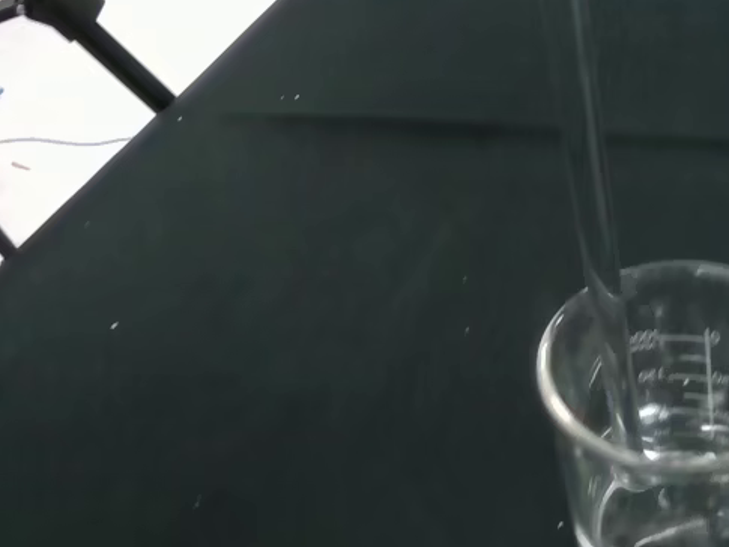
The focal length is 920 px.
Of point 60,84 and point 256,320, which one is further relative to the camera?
point 60,84

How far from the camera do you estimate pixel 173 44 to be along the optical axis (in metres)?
2.393

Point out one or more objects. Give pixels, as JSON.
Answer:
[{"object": "glass rod", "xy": [586, 172]}]

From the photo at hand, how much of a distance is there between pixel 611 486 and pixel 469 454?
0.106m

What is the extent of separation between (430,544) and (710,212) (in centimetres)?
19.4

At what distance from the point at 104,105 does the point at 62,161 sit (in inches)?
8.37

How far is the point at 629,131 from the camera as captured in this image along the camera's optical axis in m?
0.458

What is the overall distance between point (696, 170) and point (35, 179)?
183.1cm

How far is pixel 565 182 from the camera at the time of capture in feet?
1.447

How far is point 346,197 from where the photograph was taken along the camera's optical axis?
47.8 centimetres

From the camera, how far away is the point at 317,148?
0.520 m

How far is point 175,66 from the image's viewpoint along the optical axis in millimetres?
2295

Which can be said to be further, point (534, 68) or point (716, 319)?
point (534, 68)

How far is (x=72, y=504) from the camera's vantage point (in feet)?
1.231

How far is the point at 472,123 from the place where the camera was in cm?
49.8

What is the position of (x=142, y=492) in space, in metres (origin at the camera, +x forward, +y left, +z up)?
(0.370, 0.088, -0.087)

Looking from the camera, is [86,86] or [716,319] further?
[86,86]

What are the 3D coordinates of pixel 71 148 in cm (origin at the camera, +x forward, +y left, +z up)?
(208.8, 66.2, 28.5)
